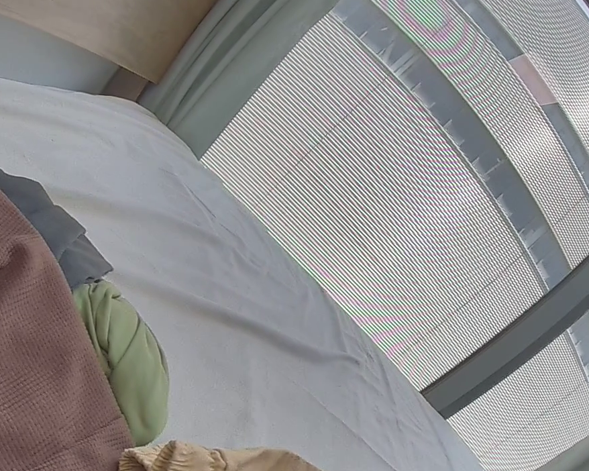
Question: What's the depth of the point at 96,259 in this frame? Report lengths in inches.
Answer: 9.9 inches

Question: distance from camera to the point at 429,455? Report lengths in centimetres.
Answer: 73.0 centimetres

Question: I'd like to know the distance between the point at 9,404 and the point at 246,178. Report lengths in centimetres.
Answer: 110.7 centimetres

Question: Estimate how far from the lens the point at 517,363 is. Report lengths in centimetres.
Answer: 123.1 centimetres

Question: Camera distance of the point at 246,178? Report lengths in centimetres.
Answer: 119.1 centimetres

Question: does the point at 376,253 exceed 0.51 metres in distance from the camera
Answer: Yes

